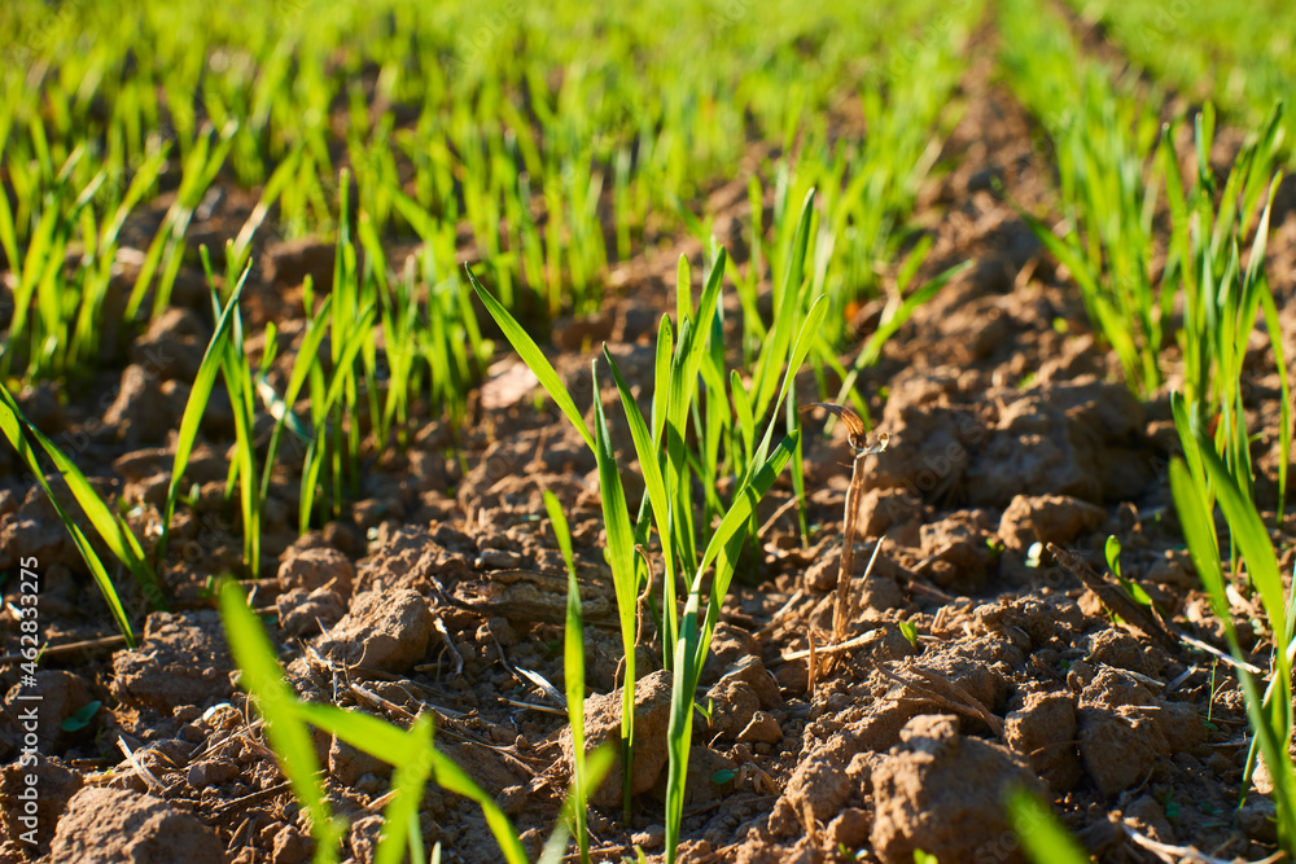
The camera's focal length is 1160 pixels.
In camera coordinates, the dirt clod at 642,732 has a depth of 28 centimeters.
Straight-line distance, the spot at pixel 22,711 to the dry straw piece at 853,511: 23 centimeters.
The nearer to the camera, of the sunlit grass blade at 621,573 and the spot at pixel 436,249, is the sunlit grass blade at 621,573.
